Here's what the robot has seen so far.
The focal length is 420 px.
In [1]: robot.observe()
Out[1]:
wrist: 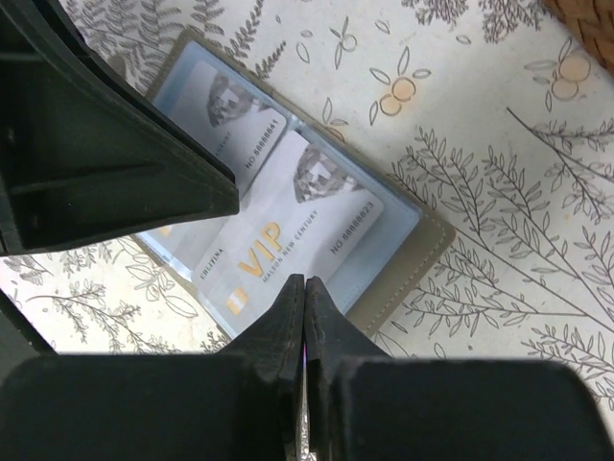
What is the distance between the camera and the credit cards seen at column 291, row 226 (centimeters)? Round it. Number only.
18
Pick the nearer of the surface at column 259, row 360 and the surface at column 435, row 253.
surface at column 259, row 360
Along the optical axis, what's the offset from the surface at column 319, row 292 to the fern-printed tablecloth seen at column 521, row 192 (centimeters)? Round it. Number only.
3
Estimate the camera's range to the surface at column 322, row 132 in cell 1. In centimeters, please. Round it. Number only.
18
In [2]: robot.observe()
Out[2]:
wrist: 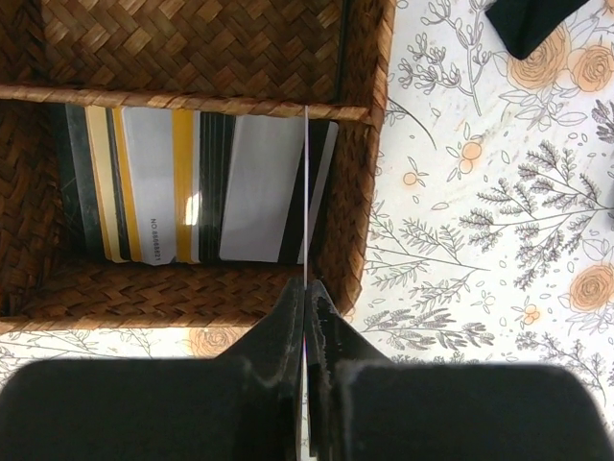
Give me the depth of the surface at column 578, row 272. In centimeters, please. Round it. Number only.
30
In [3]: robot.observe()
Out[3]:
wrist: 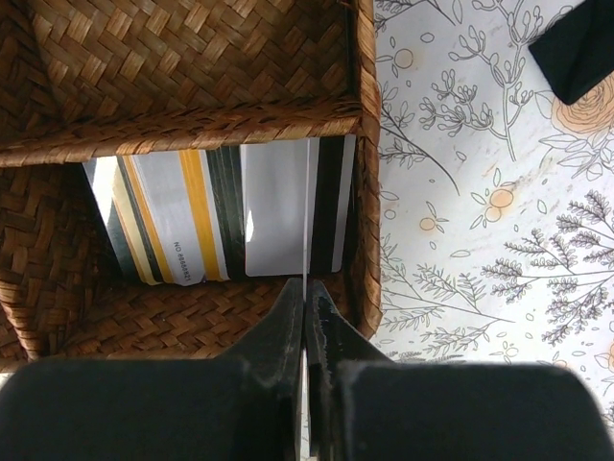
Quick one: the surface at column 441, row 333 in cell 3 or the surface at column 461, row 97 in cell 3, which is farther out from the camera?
surface at column 441, row 333 in cell 3
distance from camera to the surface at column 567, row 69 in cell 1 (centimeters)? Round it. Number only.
15
